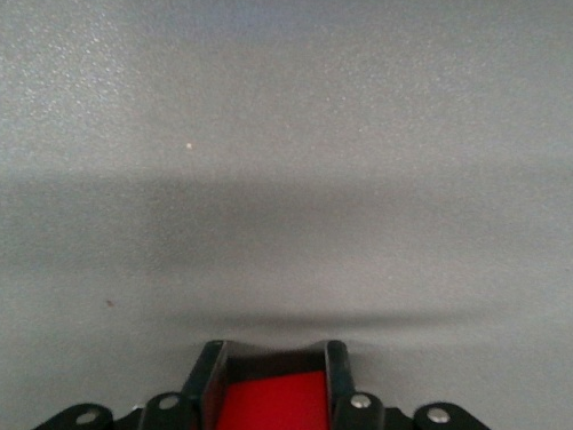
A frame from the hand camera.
Camera distance of the spot at [283, 122] in inches? No need to be exact.
=> 5 inches
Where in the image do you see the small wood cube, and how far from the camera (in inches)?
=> no small wood cube in this image
What's the range from the camera to the red cube in inches? No need to be exact.
=> 5 inches
Tell me the distance from the viewpoint to the spot at [233, 194]. In inches, please. No need to be exact.
=> 5 inches
